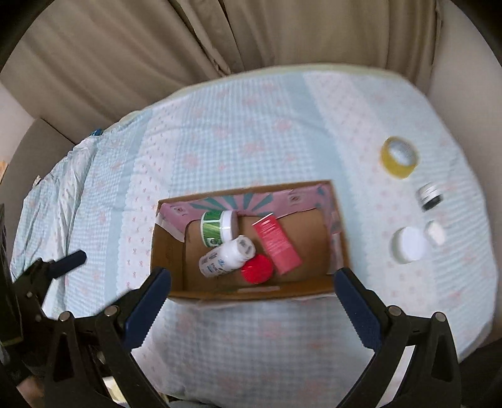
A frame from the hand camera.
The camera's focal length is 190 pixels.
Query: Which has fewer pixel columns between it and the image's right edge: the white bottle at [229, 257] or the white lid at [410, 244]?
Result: the white lid
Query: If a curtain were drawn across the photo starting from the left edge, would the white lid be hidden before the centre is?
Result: no
